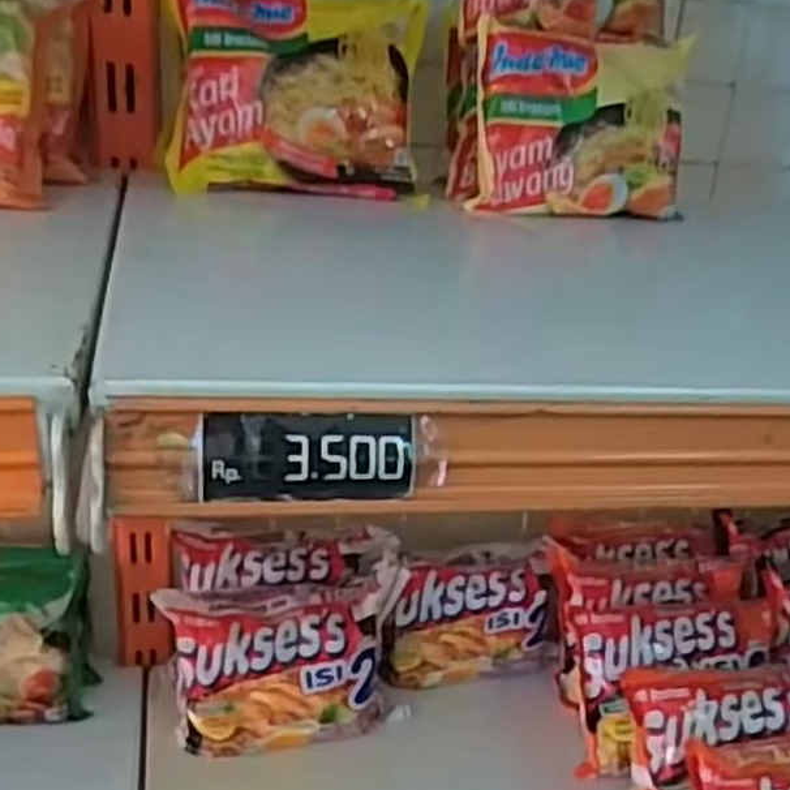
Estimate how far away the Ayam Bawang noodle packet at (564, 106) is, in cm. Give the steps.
Edge pixels: (475, 115), (681, 115)
Actual span ≈ 11.7 cm
Span in pixels = 681 − 475 = 206 px
Focal length ≈ 1010 px
Distance = focal length × actual span ÷ span in pixels = 1010 × 11.7 ÷ 206 = 57.4 cm
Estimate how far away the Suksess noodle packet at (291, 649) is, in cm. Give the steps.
Edge pixels: (151, 600), (388, 600)
Actual span ≈ 15.8 cm
Span in pixels = 388 − 151 = 237 px
Distance = focal length × actual span ÷ span in pixels = 1010 × 15.8 ÷ 237 = 67.3 cm
